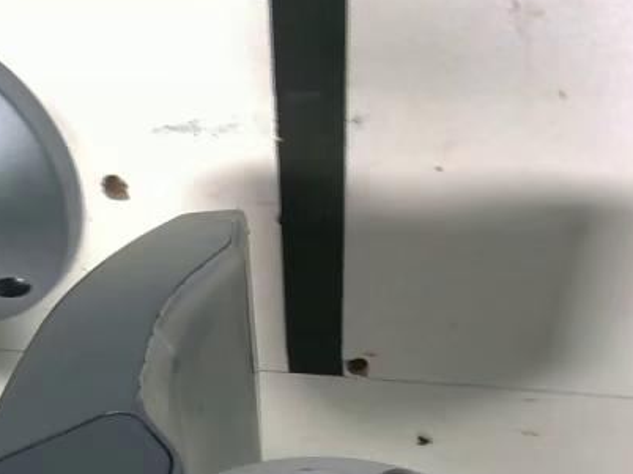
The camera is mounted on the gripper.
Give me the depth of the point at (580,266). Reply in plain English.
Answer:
The point at (580,266) is at a depth of 0.193 m.
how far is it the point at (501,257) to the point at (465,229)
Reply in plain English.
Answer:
From the point at (501,257) to the point at (465,229) it is 0.015 m.
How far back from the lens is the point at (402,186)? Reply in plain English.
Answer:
The range from the camera to the point at (402,186) is 0.184 m.
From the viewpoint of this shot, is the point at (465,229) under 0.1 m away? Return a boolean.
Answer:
False
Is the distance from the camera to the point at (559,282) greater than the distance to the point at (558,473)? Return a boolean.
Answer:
False
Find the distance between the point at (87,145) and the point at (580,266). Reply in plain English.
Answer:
The 3D distance between the point at (87,145) and the point at (580,266) comes to 0.153 m.
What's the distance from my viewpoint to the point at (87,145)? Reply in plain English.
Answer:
By my estimate, the point at (87,145) is 0.184 m from the camera.
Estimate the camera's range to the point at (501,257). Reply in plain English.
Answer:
The photo places the point at (501,257) at a depth of 0.194 m.
